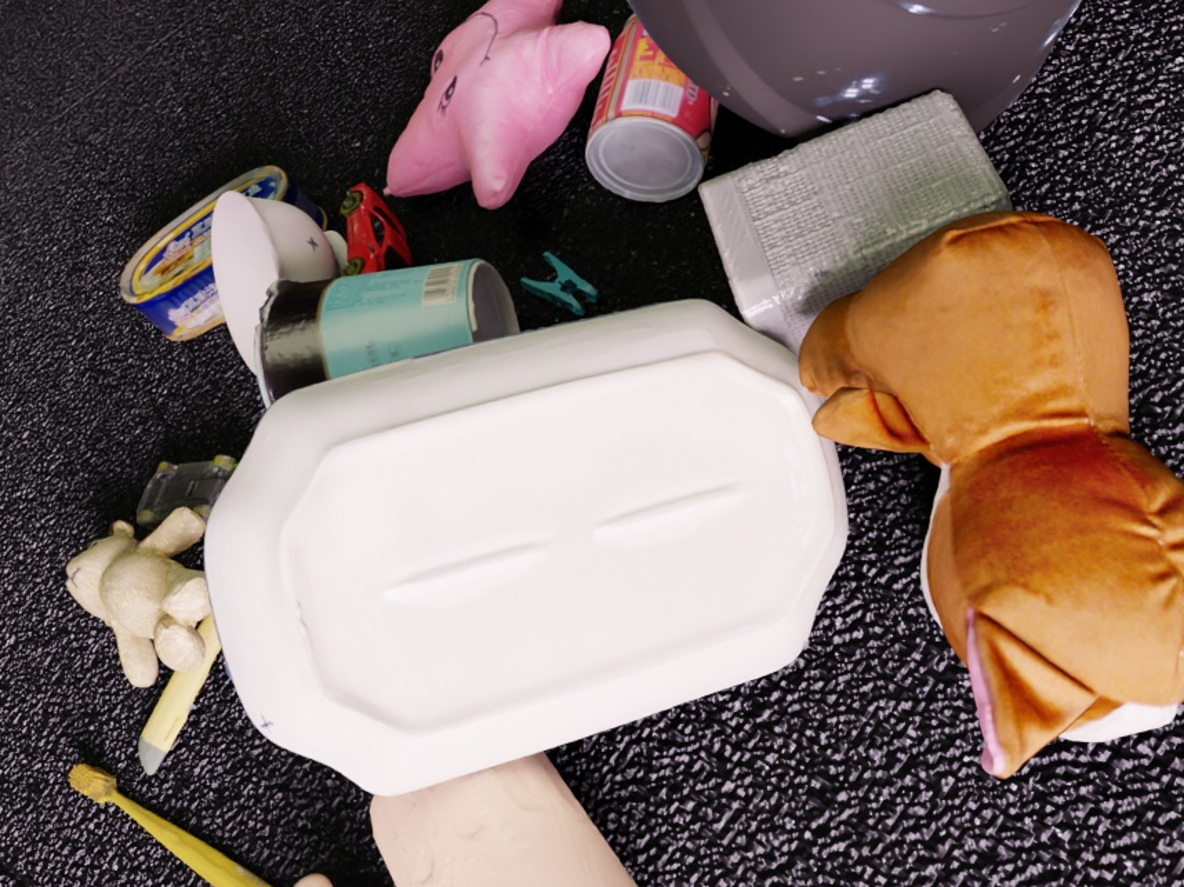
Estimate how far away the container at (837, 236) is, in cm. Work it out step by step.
Opposite edges: (726, 276), (994, 168)
Actual size ≈ 12.9 cm
Size in the image = √((994 − 726)² + (276 − 168)²) = 289 px
Focal length ≈ 1270 px
Distance = focal length × actual size / size in the image = 1270 × 12.9 / 289 = 56.7 cm
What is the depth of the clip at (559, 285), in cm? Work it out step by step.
Opposite edges: (542, 255), (598, 300)
Actual size ≈ 4.0 cm
Size in the image = √((598 − 542)² + (300 − 255)²) = 72 px
Distance = focal length × actual size / size in the image = 1270 × 4.0 / 72 = 70.6 cm
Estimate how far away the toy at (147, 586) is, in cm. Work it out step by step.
Opposite edges: (131, 526), (131, 684)
Actual size ≈ 8.8 cm
Size in the image = 684 − 526 = 158 px
Distance = focal length × actual size / size in the image = 1270 × 8.8 / 158 = 70.7 cm
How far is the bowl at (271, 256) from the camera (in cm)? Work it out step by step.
Opposite edges: (259, 198), (259, 376)
Actual size ≈ 11.2 cm
Size in the image = 376 − 198 = 178 px
Distance = focal length × actual size / size in the image = 1270 × 11.2 / 178 = 79.9 cm
